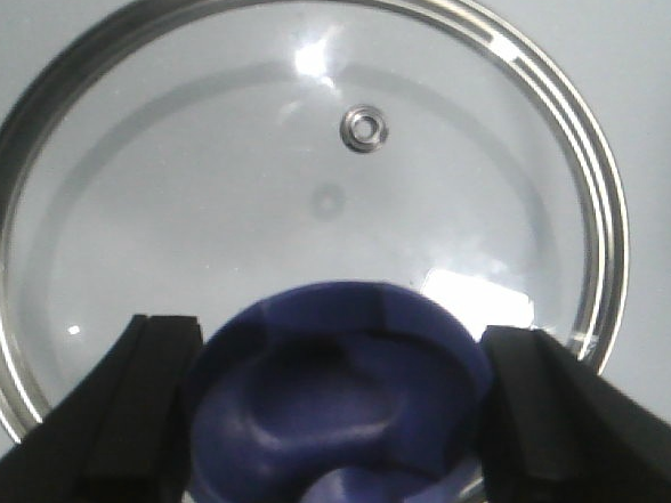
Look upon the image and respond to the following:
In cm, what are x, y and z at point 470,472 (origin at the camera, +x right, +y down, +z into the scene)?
(2.4, 3.9, 10.1)

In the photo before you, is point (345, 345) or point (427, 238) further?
point (427, 238)

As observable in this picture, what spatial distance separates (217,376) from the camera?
91mm

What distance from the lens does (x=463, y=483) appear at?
0.10 m

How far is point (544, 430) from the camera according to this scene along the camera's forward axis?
87 mm

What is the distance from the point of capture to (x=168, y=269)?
0.19 metres

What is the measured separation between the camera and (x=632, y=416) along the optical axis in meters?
0.08

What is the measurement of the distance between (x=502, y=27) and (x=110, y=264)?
0.14 metres

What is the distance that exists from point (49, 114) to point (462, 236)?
13.2 cm

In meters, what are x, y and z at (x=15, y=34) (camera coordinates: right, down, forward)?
(-0.088, -0.060, 0.154)

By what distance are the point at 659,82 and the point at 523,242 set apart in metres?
0.07

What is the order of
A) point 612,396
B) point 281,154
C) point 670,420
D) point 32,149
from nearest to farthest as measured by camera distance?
point 612,396, point 32,149, point 281,154, point 670,420

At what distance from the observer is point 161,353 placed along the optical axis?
0.321ft

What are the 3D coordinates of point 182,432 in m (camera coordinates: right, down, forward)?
(-0.025, 0.029, 0.091)

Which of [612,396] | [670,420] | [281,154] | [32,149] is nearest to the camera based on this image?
[612,396]

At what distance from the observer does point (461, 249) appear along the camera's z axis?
0.20 m

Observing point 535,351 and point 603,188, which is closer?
point 535,351

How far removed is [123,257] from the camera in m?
0.18

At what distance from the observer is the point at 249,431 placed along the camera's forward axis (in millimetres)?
94

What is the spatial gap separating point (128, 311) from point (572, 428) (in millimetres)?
146

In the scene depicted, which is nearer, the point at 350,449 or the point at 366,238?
the point at 350,449

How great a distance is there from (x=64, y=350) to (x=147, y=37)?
4.44 inches
